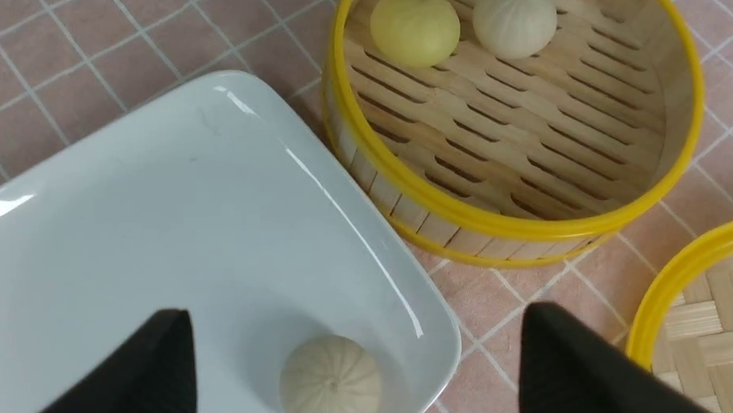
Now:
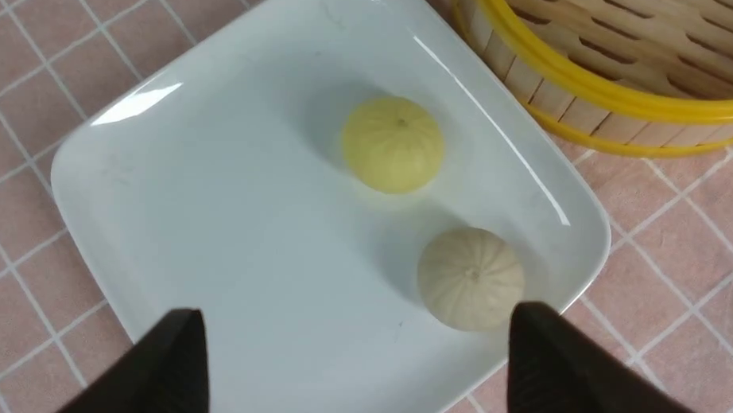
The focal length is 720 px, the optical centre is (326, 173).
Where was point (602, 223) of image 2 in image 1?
[453, 332]
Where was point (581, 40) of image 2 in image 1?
[437, 160]
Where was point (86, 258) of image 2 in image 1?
out of view
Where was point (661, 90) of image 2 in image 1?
[505, 207]
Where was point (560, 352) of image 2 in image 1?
on the gripper
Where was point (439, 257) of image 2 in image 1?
[301, 366]
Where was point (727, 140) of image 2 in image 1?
[563, 254]
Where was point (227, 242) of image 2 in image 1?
[88, 349]
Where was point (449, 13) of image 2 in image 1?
[320, 127]
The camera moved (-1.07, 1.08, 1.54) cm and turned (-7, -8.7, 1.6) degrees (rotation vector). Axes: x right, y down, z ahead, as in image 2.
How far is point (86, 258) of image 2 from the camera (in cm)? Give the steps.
In image 1: out of view, so can't triangulate
Depth ≈ 39.7 cm
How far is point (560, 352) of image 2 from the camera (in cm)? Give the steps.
In image 1: it moves with the camera, so can't triangulate
Depth ≈ 9.6 cm
